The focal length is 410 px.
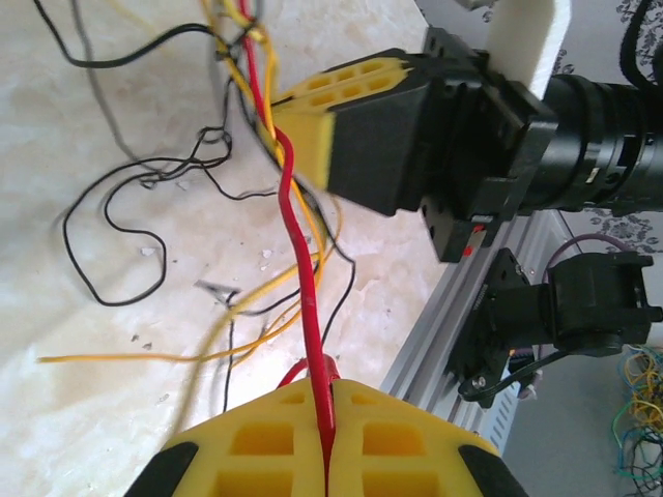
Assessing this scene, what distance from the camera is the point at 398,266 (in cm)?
38.1

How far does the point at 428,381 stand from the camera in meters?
0.37

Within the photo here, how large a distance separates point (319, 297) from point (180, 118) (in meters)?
0.16

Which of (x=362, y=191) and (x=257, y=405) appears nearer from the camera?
(x=257, y=405)

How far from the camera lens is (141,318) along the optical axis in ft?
0.76

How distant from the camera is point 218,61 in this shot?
1.004 feet

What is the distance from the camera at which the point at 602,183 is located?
17.2 cm

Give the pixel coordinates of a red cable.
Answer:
[295,223]

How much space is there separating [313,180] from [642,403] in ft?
2.40

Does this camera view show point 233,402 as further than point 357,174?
Yes

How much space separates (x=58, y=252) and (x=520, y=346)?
412mm

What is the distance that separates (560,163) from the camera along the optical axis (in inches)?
6.49

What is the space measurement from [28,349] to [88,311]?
3.1 cm

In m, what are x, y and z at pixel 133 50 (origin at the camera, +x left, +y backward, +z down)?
(0.126, -0.265, -0.133)

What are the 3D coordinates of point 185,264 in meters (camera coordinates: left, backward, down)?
(0.087, -0.255, 0.008)

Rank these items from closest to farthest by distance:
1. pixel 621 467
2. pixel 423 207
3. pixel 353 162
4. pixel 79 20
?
pixel 353 162, pixel 423 207, pixel 79 20, pixel 621 467

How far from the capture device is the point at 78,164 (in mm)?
228

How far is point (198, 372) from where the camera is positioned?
244mm
